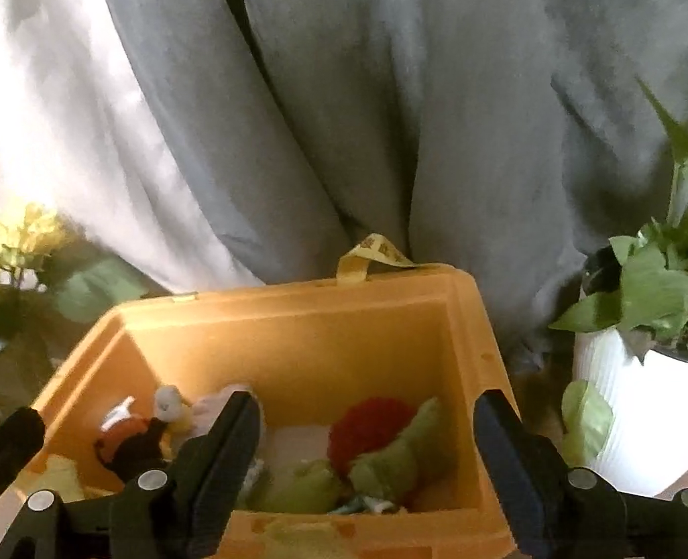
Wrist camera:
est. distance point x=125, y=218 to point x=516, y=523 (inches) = 14.1
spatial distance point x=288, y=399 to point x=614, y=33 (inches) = 14.8
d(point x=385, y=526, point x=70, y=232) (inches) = 13.9
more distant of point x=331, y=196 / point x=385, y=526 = point x=331, y=196
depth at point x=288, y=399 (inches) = 12.8
